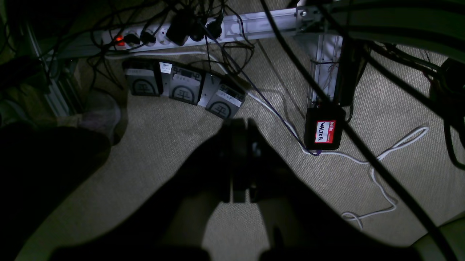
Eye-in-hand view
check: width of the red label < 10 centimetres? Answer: Yes.
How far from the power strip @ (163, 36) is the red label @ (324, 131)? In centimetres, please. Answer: Around 46.4 centimetres.
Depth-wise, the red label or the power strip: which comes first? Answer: The power strip.
